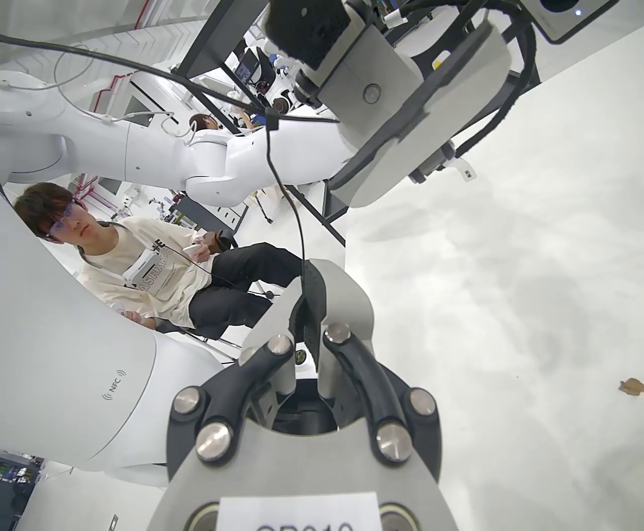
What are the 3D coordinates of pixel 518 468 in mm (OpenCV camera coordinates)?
(150, 141, 153)

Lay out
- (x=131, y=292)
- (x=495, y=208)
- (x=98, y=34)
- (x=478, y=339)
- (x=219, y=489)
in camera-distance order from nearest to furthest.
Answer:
(x=219, y=489) < (x=478, y=339) < (x=495, y=208) < (x=131, y=292) < (x=98, y=34)

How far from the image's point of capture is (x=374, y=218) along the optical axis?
424mm

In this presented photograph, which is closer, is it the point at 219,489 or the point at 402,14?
the point at 219,489

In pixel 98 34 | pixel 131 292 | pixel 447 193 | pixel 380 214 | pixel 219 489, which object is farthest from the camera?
pixel 98 34

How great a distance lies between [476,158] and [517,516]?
0.39 meters

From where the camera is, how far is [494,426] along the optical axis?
0.577ft

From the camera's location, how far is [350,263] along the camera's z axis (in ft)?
1.32

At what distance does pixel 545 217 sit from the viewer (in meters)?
0.23

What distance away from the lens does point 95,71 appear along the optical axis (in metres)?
2.65

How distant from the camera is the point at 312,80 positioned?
11.3 centimetres

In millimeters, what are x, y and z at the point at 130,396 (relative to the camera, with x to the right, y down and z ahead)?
(-229, 172, 317)

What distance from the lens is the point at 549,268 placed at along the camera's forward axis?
0.20 metres

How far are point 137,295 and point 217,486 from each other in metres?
1.00

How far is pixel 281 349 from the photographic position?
0.08m

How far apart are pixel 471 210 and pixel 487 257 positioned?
7.7cm

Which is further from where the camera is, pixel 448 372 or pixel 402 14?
pixel 448 372

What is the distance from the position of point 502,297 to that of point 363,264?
0.19m

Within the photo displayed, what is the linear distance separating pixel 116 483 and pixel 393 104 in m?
2.60

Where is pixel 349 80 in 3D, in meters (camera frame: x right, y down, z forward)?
(0.021, -0.090, 0.113)

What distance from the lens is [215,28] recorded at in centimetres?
55.1

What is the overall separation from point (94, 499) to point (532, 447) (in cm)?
278.6

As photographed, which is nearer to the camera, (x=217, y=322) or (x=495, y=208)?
(x=495, y=208)
